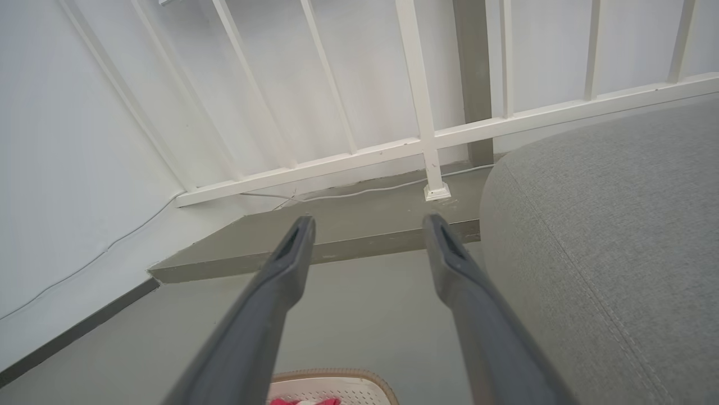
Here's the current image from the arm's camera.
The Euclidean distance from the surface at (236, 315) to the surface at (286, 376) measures 42.5 centimetres.
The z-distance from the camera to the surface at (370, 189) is 91.6 centimetres.
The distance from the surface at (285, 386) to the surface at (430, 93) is 85.7 centimetres.
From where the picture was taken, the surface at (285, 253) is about 8.9 centimetres away.
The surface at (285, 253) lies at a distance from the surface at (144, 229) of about 105.1 centimetres.
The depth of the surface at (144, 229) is 88.6 centimetres.
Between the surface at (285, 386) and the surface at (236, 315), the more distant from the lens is the surface at (285, 386).
